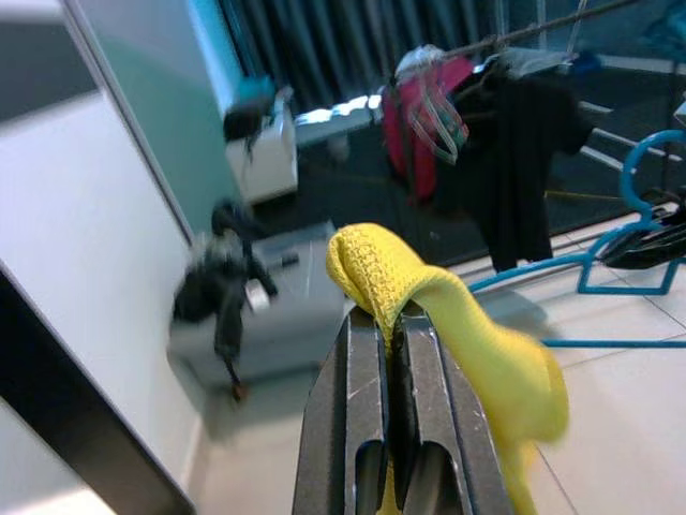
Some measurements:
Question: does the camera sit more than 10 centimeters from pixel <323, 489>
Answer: No

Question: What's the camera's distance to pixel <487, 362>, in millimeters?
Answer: 114 millimeters

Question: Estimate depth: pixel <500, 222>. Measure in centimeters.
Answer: 108.1 centimeters

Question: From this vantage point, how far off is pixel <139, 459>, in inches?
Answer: 35.7 inches

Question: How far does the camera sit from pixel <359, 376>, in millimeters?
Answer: 75 millimeters

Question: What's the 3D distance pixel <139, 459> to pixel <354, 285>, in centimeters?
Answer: 100.8 centimeters

